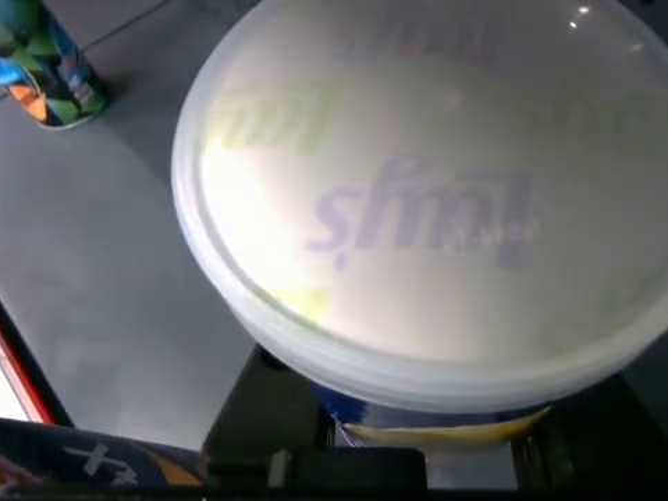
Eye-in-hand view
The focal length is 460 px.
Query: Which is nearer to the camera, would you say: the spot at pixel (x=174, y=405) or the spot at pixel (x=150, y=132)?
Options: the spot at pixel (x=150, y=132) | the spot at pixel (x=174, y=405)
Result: the spot at pixel (x=174, y=405)
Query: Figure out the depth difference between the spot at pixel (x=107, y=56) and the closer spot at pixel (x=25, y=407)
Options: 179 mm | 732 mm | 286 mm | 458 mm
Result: 179 mm
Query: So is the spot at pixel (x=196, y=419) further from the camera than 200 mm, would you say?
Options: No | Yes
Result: Yes
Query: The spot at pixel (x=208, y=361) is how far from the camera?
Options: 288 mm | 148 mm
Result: 288 mm
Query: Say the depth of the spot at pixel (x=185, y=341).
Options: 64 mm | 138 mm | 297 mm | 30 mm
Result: 297 mm
